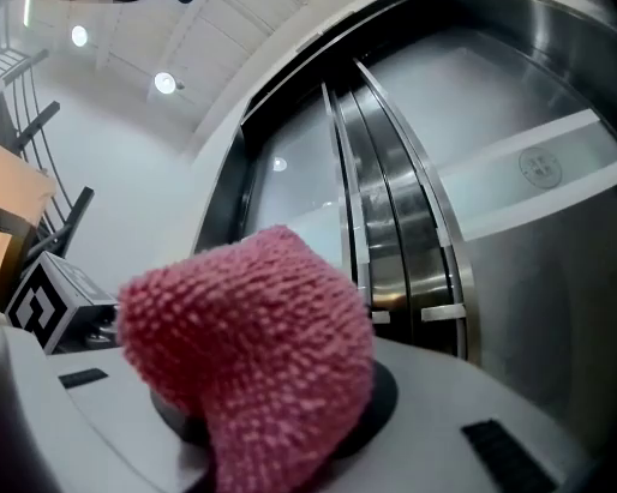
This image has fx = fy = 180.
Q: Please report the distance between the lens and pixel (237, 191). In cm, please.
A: Approx. 115.1 centimeters.
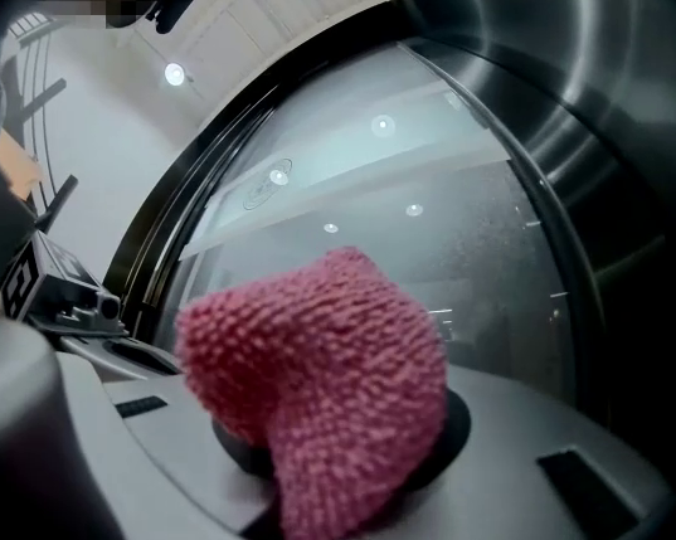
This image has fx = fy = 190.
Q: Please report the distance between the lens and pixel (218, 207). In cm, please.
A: Approx. 43.5 centimeters.
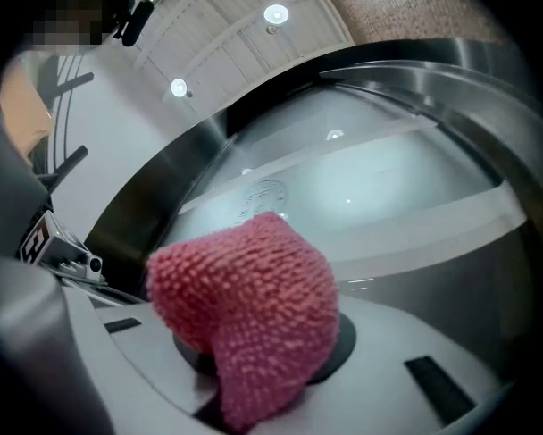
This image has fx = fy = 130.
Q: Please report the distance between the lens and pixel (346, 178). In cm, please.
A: Approx. 16.0 centimeters.
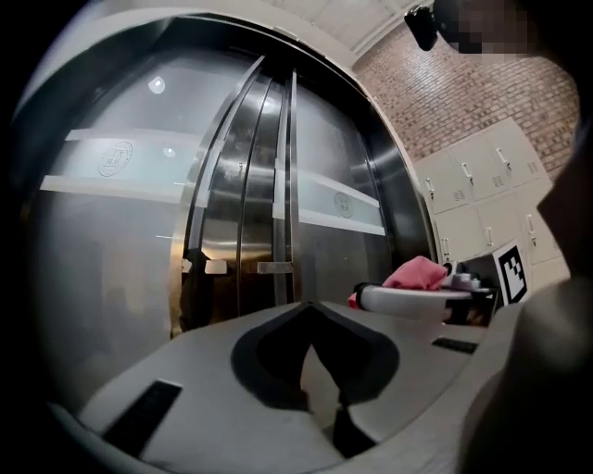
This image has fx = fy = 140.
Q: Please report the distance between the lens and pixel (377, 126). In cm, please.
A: Approx. 92.0 centimeters.
